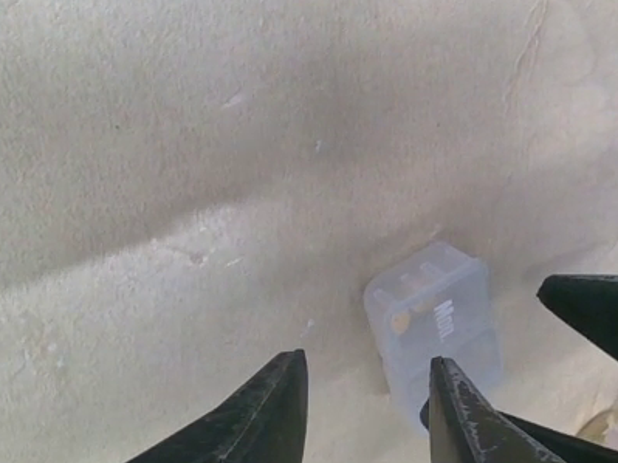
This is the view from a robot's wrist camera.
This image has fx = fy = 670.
farther from viewpoint the spot at (78,452) vs the beige table at (45,112): spot at (78,452)
depth to the spot at (226,34) (centimetres): 17.1
the spot at (301,395)–the spot at (226,34) distance (centimetres): 9.0
dist the spot at (352,48) to the beige table at (45,112) (centimetres): 7.9
the spot at (352,48) observed depth (centimetres): 18.7
farther from viewpoint the spot at (460,277) vs the spot at (575,256): spot at (575,256)
